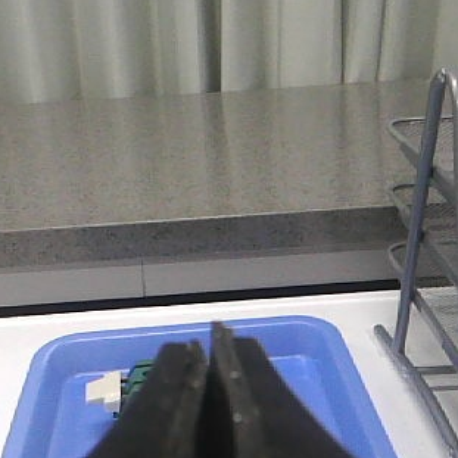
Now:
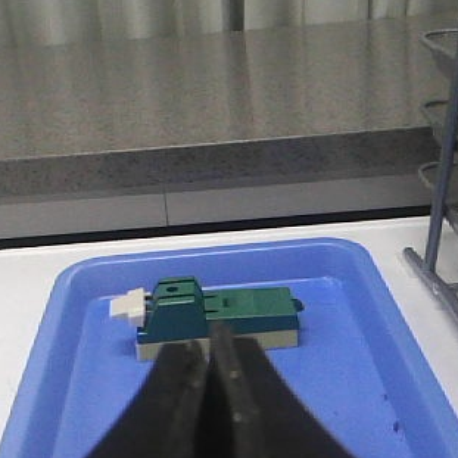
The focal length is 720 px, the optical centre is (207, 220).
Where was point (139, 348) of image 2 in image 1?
hidden
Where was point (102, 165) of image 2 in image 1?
[81, 238]
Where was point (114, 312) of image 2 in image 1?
[90, 397]
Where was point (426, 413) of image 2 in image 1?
out of view
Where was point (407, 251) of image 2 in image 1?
[377, 328]
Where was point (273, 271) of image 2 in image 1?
hidden
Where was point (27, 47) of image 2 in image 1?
[7, 104]
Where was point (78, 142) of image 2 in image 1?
[58, 214]
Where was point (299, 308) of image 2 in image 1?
hidden
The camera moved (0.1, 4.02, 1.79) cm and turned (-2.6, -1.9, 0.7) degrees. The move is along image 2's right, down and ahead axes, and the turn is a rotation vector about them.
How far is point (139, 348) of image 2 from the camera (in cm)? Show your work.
Same point in image 1: hidden, so can't triangulate
Estimated depth ≈ 52.9 cm
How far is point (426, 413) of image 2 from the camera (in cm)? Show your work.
Same point in image 1: out of view, so can't triangulate
Estimated depth ≈ 42.7 cm
